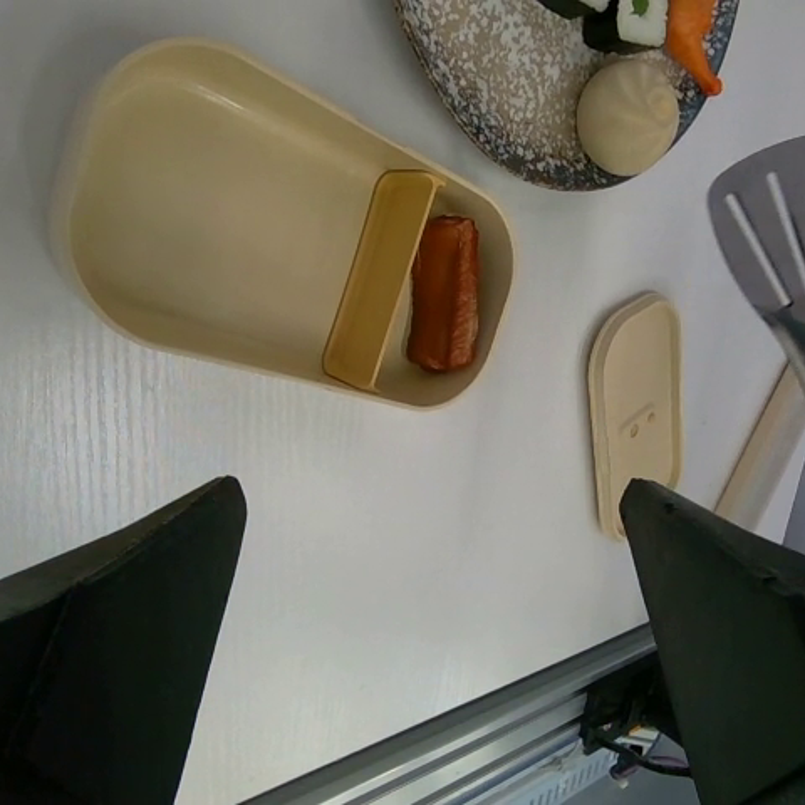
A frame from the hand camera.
Horizontally, the round speckled plate at (507, 66) is offset from the gripper to the right.
Horizontally, the beige ball at (628, 109) is offset from the gripper to the right.
The estimated depth of the round speckled plate at (507, 66) from the camera is 12.5 inches.
The beige ball at (628, 109) lies ahead of the gripper tips, along the gripper axis, by 9.9 inches.
